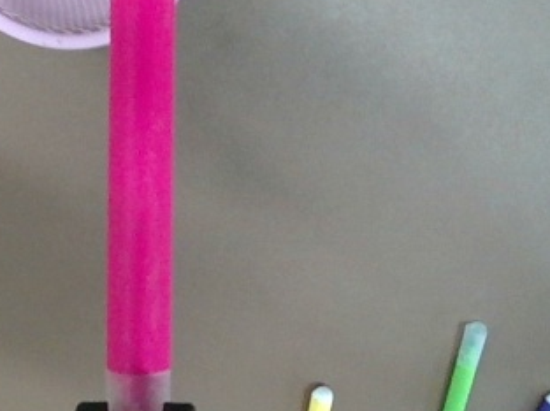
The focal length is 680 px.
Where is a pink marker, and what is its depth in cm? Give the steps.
Pixel: (141, 55)
Edges: (107, 243), (172, 244)
Span in the image = √((172 − 107)² + (244 − 243)²) = 65 px
Physical span ≈ 1.4 cm
Distance = focal length × physical span ÷ span in the image = 680 × 1.4 ÷ 65 = 14.6 cm
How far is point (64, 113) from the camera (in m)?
0.345
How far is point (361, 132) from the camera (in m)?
0.388
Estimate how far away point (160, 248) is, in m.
0.149
